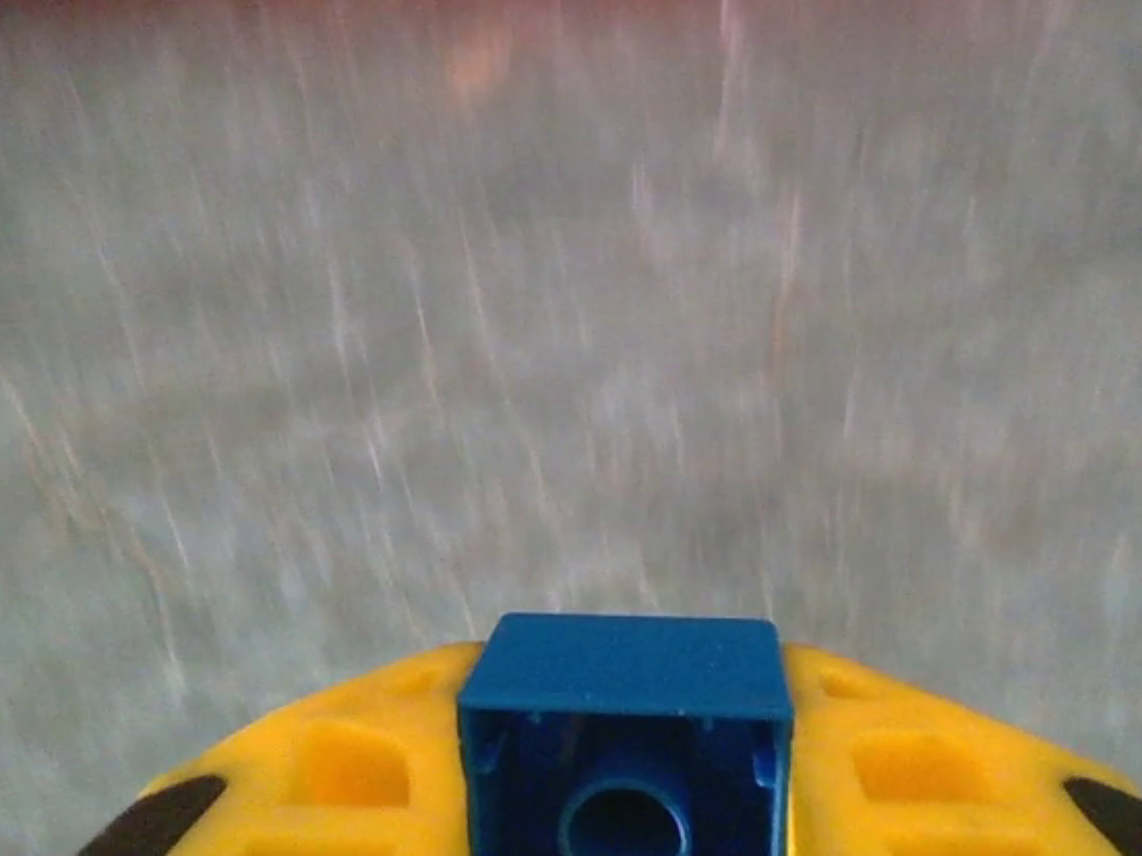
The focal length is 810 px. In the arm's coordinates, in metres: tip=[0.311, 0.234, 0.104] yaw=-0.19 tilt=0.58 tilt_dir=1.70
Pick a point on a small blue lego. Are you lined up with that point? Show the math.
Small blue lego: pixel (629, 745)
Where the gripper would land: (642, 690)
Gap right in the image ≈ 0.004 m
Gap up in the image ≈ 0.002 m
Image right, in the arm's axes = (cos(yaw), sin(yaw)) = (cos(-0.19), sin(-0.19)) = (0.982, -0.189)
Image up, in the arm's axes = (-sin(yaw), cos(yaw)) = (0.189, 0.982)
Move = gap right × image right + gap up × image up = 0.004 × (0.982, -0.189) + 0.002 × (0.189, 0.982) = (0.004, 0.001) m
Goal = tip + move = (0.311, 0.234) + (0.004, 0.001) = (0.315, 0.235) m
Distance to move = √(0.004² + 0.001²) = 0.004 m
Lined up (within 0.02 m)? 0.004 < 0.02, so yes
